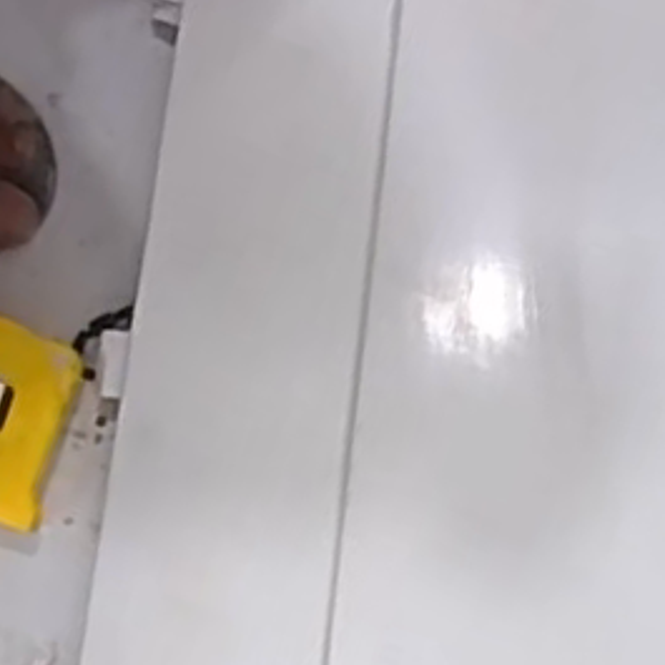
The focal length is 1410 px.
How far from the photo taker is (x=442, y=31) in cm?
60.3

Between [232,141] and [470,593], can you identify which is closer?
[470,593]

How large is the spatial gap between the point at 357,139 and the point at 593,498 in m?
0.178

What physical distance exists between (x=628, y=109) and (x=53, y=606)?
322 millimetres

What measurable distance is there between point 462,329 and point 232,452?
105 millimetres

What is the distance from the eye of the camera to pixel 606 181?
58.9 cm

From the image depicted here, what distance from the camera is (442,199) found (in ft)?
1.908

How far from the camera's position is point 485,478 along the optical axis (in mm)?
557

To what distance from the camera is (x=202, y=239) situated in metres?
0.595

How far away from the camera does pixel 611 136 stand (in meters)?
0.594

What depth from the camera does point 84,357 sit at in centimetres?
61.1

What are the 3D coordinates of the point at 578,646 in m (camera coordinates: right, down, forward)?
(0.094, 0.119, 0.541)

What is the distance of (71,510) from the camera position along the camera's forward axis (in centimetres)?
61.1

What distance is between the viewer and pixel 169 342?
0.581 metres

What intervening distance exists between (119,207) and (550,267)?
19.8 centimetres

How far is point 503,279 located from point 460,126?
2.76 inches

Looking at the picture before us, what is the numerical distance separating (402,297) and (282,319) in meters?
0.050

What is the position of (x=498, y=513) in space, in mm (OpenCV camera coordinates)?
(65, 70, 554)

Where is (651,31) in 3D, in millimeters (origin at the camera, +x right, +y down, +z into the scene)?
(139, -132, 605)
